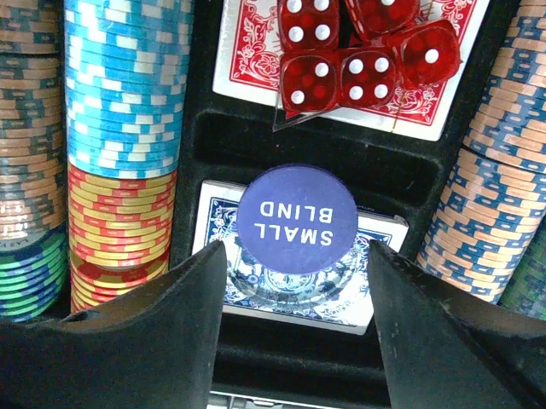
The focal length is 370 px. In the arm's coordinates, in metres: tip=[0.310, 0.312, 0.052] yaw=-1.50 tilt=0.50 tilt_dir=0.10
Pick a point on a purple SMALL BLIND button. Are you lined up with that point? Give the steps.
Purple SMALL BLIND button: pixel (296, 209)
Going straight down, the gripper lands at: (296, 248)
Error right in the picture ≈ 0.000 m
Error up in the picture ≈ 0.018 m
Picture right, in the arm's axes = (cos(yaw), sin(yaw)) = (cos(-1.50), sin(-1.50)) = (0.071, -0.997)
Picture up, in the arm's axes = (-sin(yaw), cos(yaw)) = (0.997, 0.071)
Move = error right × picture right + error up × picture up = 0.000 × (0.071, -0.997) + 0.018 × (0.997, 0.071) = (0.018, 0.001) m
New position = tip + move = (0.310, 0.312) + (0.018, 0.001) = (0.328, 0.313) m
Length of the move = √(0.018² + 0.001²) = 0.018 m
Lined up (within 0.02 m)? 0.018 < 0.02, so yes
